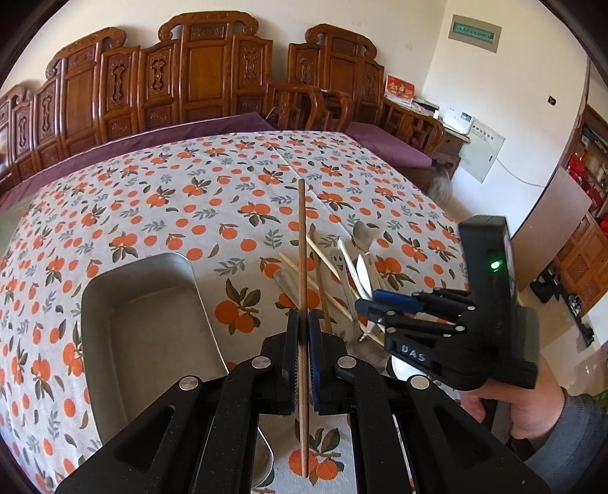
Query: Out of point (196, 315) and point (419, 271), which is closer in?
Result: point (196, 315)
Query: Now find how far point (478, 142) is from point (428, 273).
Result: 1.652m
Query: Point (478, 184) — depth?
Result: 1.339m
Query: Find the distance between point (185, 110) and the camera.
Result: 0.886m
Query: Tell which is farther away: point (478, 142) or point (428, 273).
Result: point (478, 142)
Query: Tell me the distance from the camera to point (474, 101).
Result: 1.086m
Query: Checking: how far is point (474, 101) from point (185, 110)?
Result: 1.919m
Query: what is distance between point (196, 315) and point (478, 184)
Result: 1.921m
